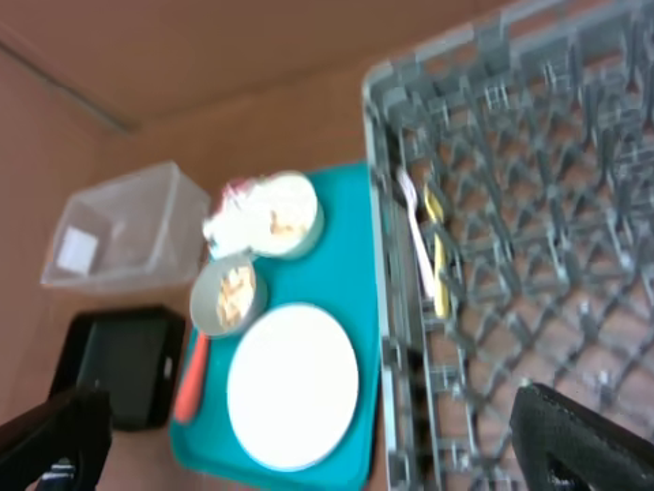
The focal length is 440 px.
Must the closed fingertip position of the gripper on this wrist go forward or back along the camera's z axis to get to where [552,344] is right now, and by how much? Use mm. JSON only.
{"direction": "forward", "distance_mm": 323}

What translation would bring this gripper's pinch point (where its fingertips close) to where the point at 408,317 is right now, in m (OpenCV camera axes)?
(0.085, 0.037, 0.353)

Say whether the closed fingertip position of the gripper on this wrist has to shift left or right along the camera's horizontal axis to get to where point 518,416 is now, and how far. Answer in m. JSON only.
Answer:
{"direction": "right", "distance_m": 0.044}

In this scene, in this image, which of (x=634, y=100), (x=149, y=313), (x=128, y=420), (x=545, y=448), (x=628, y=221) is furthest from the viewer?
(x=149, y=313)

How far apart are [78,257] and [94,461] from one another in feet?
2.888

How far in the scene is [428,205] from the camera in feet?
1.621

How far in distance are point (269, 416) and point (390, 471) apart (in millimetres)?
224

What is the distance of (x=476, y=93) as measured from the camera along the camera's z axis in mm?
545

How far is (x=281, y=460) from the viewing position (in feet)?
1.666

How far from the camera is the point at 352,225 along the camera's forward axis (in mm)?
592

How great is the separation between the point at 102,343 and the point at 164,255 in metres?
0.264

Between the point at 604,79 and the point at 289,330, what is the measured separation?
45.7 cm

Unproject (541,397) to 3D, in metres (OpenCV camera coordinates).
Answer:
(0.041, 0.029, 0.085)

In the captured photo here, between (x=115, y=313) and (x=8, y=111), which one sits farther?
(x=8, y=111)

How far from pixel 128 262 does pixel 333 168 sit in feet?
1.487

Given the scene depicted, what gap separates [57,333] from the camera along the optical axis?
0.868m

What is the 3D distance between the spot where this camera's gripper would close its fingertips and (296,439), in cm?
46.2

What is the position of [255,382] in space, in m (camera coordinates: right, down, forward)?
(-0.093, 0.177, 0.571)

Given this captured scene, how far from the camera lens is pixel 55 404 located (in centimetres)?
7.6

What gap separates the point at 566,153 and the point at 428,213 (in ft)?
0.508

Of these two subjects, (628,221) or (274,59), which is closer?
(628,221)

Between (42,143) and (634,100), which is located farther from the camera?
(42,143)

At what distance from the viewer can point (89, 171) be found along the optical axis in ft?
3.457

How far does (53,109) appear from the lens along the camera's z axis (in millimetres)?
983

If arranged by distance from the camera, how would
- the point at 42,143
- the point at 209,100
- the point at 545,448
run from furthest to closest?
the point at 42,143 > the point at 209,100 > the point at 545,448

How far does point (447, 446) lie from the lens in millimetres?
423

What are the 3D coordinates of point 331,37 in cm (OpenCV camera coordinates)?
(0.7, -32.8, 69.5)
